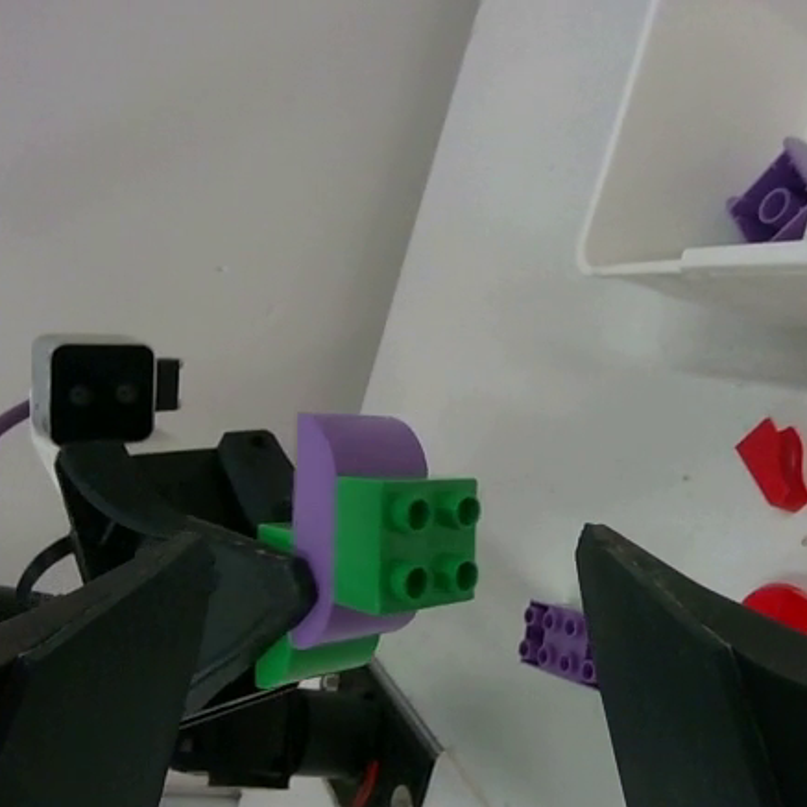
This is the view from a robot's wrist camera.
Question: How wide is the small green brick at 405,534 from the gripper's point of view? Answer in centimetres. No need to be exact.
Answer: ~4 centimetres.

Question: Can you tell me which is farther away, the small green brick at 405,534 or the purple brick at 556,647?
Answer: The purple brick.

